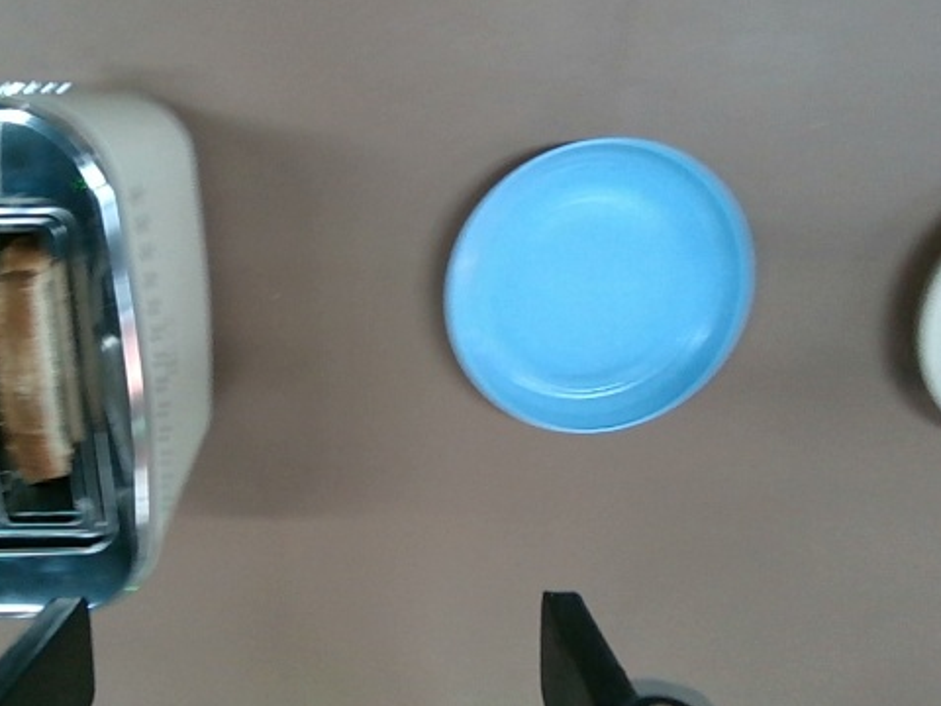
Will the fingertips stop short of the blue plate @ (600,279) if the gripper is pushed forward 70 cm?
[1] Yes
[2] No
[2] No
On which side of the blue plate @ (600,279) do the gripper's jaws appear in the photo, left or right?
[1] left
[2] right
[1] left
